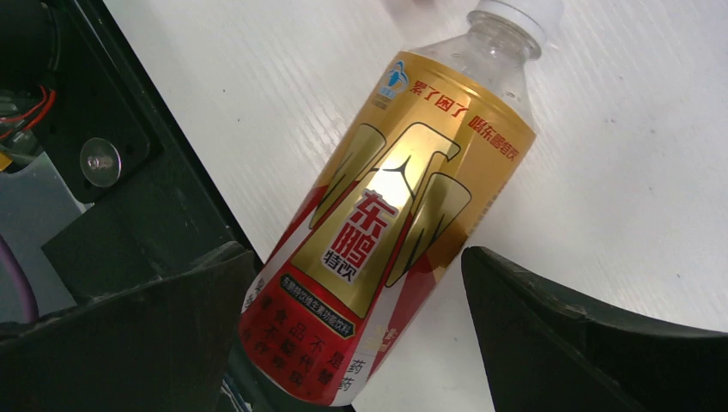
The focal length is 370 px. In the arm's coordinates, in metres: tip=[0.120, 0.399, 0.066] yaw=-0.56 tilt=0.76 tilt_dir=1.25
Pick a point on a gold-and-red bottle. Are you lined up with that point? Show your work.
Gold-and-red bottle: pixel (396, 233)
Going straight down, the gripper lands at: (354, 249)
Error right in the image ≈ 0.017 m
Error up in the image ≈ 0.011 m
Image right, in the arm's axes = (cos(yaw), sin(yaw)) = (cos(-0.56), sin(-0.56)) = (0.847, -0.531)
Image up, in the arm's axes = (-sin(yaw), cos(yaw)) = (0.531, 0.847)
Move = error right × image right + error up × image up = 0.017 × (0.847, -0.531) + 0.011 × (0.531, 0.847) = (0.020, 0.000) m
New position = tip + move = (0.120, 0.399) + (0.020, 0.000) = (0.140, 0.399) m
Length of the move = √(0.020² + 0.000²) = 0.02000 m
Lined up (within 0.02 m)? 0.02000 ≥ 0.02, so no
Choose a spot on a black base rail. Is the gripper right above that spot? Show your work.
Black base rail: pixel (176, 163)
Going straight down, the gripper lands at: (354, 249)
Error right in the image ≈ -0.125 m
Error up in the image ≈ 0.032 m
Image right, in the arm's axes = (cos(yaw), sin(yaw)) = (cos(-0.56), sin(-0.56)) = (0.847, -0.531)
Image up, in the arm's axes = (-sin(yaw), cos(yaw)) = (0.531, 0.847)
Move = error right × image right + error up × image up = -0.125 × (0.847, -0.531) + 0.032 × (0.531, 0.847) = (-0.089, 0.093) m
New position = tip + move = (0.120, 0.399) + (-0.089, 0.093) = (0.031, 0.492) m
Length of the move = √((-0.089)² + 0.093²) = 0.129 m
Lined up (within 0.02 m)? 0.129 ≥ 0.02, so no
